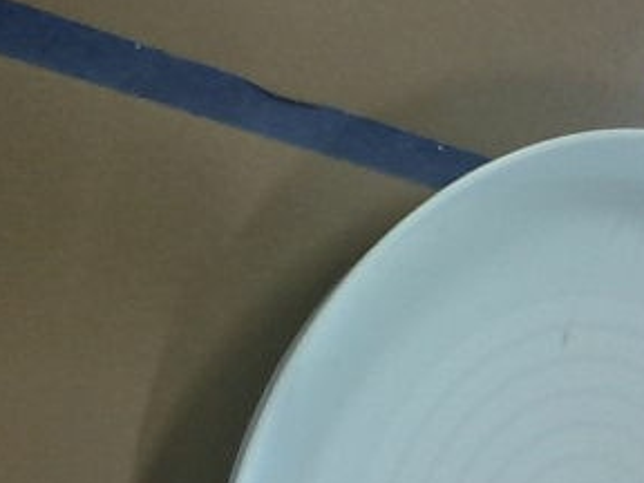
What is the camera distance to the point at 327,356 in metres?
0.194

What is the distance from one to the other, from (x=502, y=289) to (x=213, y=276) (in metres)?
0.061

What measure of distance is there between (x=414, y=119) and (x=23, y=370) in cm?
9.1

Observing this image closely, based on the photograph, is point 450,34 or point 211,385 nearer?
point 211,385

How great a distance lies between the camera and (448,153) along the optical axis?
0.708 feet

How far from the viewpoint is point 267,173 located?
197 millimetres

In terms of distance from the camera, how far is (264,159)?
0.647 feet

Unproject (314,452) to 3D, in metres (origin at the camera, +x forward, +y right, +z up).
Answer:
(0.199, -0.002, -0.039)

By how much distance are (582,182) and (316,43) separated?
0.063 metres

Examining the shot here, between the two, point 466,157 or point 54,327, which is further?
point 466,157

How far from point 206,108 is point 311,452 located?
67 millimetres

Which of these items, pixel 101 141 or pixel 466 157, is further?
pixel 466 157

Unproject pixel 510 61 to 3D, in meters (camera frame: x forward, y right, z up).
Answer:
(0.222, 0.040, 0.038)

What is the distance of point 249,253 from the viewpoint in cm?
19.7

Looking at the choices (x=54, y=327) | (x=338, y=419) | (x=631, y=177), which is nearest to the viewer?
(x=54, y=327)

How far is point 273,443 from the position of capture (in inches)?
7.47

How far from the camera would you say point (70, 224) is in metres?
0.181

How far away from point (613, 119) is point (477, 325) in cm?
5.9

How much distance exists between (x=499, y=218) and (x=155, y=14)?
79mm

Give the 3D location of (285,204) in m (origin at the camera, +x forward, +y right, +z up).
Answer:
(0.200, -0.007, 0.007)

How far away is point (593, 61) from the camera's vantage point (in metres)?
0.232

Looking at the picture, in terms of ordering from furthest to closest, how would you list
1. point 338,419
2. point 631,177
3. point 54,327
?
point 631,177 → point 338,419 → point 54,327

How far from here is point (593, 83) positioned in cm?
23.2
